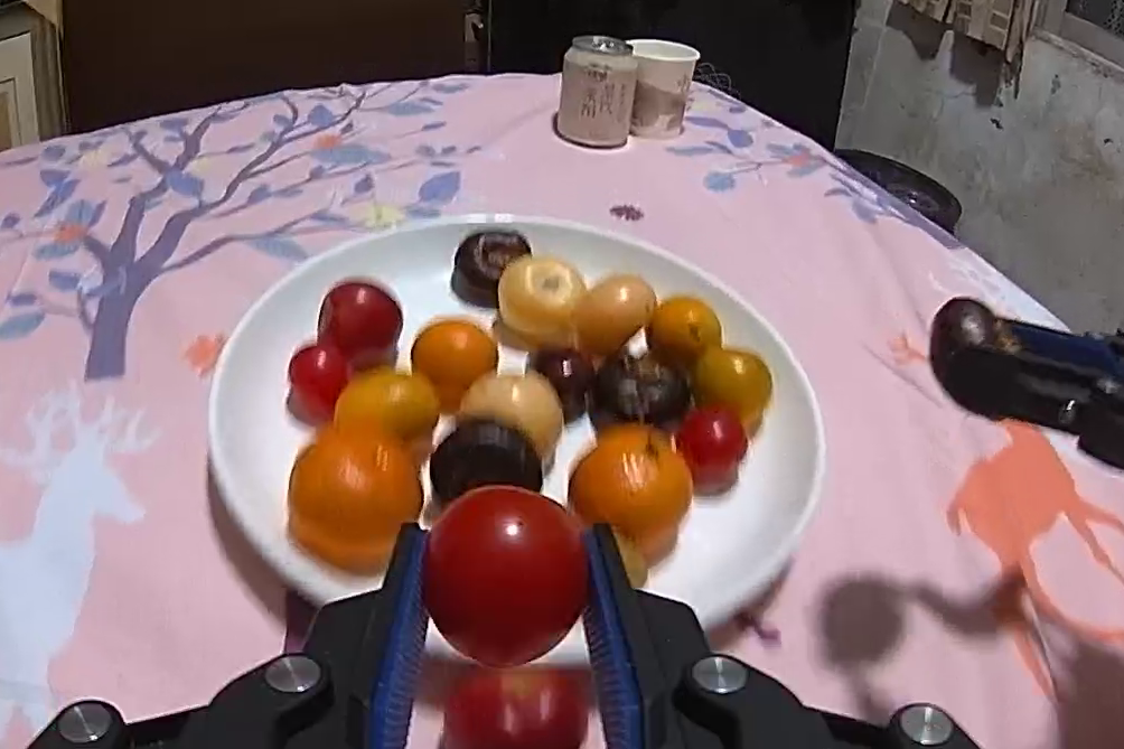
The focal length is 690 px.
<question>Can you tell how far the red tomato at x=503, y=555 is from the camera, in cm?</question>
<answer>10.2 cm</answer>
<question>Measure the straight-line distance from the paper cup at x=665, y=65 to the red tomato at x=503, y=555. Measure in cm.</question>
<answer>56.2 cm</answer>
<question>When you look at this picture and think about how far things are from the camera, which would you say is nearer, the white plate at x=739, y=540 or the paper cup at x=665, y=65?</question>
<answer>the white plate</answer>
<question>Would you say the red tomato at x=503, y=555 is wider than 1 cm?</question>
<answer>yes</answer>
